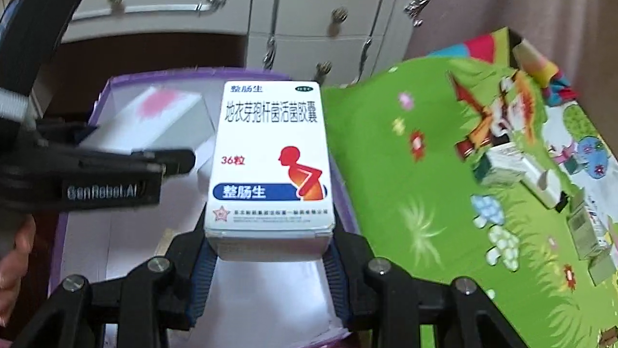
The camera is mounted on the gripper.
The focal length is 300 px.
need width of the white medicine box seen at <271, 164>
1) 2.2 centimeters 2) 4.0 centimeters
2)
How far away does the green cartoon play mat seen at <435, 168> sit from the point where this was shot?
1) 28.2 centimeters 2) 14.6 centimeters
1)
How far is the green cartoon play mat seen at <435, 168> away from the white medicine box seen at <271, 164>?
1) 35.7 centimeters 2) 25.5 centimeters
2)
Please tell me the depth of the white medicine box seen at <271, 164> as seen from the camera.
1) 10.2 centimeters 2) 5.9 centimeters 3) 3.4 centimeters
1)
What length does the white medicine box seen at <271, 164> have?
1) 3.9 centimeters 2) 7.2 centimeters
2)
